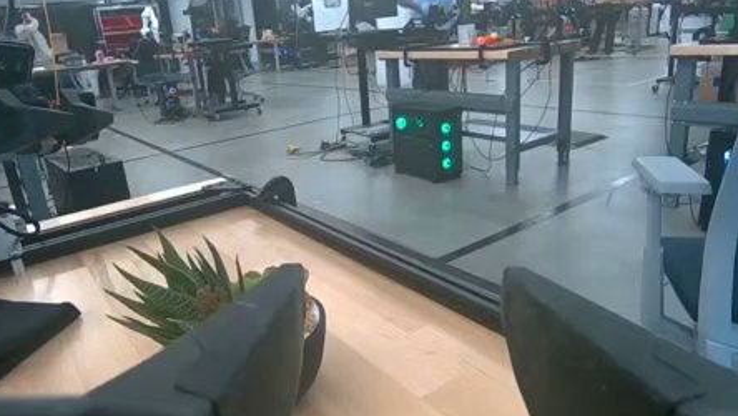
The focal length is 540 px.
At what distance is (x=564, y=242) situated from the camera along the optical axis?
2378 mm

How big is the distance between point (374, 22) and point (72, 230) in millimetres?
3112

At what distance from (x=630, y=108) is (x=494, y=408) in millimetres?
4697

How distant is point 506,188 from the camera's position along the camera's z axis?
10.149 feet

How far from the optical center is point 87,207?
2.23 metres

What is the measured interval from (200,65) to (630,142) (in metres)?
3.49

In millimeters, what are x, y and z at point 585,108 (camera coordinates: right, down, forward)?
(1833, -838, 4609)

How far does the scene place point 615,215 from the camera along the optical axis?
261.4 centimetres

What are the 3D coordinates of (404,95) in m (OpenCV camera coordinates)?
(0.227, -0.720, 3.468)

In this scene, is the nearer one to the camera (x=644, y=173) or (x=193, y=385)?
(x=193, y=385)

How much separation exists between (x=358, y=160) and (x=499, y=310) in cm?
351.5

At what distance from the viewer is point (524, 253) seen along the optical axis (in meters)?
2.30

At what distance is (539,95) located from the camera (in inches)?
153.12

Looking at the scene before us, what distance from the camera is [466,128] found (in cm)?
356.2

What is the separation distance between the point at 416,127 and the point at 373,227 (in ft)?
3.20

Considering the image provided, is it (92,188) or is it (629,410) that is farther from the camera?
(92,188)

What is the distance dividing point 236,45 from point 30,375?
4553 millimetres

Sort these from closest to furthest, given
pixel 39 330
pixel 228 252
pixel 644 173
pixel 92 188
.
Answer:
pixel 39 330 → pixel 228 252 → pixel 644 173 → pixel 92 188

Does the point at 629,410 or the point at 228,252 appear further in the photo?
the point at 228,252

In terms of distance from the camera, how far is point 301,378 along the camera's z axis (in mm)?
346

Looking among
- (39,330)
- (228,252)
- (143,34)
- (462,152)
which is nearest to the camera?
(39,330)

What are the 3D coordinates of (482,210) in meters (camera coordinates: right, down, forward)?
(0.587, 0.012, 2.810)

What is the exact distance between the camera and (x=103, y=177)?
227.9cm
